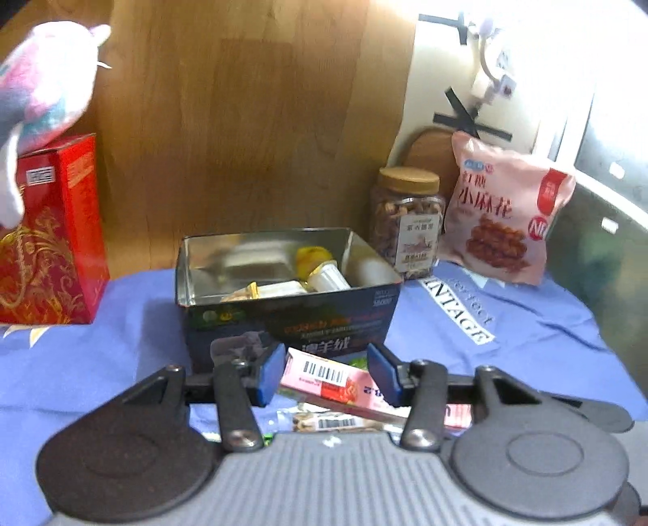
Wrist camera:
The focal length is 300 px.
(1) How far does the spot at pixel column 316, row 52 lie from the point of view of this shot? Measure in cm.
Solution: about 29.7 cm
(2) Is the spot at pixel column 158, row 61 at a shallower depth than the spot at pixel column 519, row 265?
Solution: yes
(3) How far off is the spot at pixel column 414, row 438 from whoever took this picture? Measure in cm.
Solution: about 6.0 cm
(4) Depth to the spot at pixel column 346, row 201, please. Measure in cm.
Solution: about 45.7 cm
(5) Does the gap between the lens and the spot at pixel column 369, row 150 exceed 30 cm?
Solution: yes
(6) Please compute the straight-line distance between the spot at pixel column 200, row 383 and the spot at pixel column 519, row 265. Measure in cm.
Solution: about 52.7 cm
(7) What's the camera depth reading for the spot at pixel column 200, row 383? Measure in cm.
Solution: about 9.1 cm
